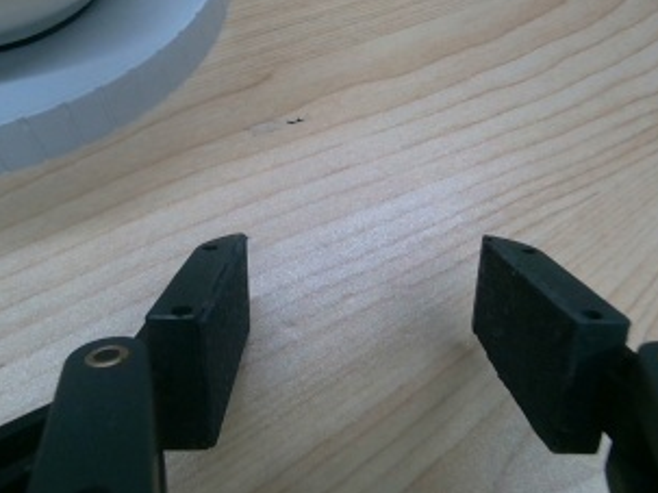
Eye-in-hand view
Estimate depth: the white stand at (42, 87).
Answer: That's 12.0cm.
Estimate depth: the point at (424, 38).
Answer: That's 16.7cm.
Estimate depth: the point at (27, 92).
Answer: That's 11.8cm.
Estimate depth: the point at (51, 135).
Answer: That's 12.0cm.
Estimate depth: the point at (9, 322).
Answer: That's 10.2cm.
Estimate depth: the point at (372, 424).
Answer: That's 10.0cm.
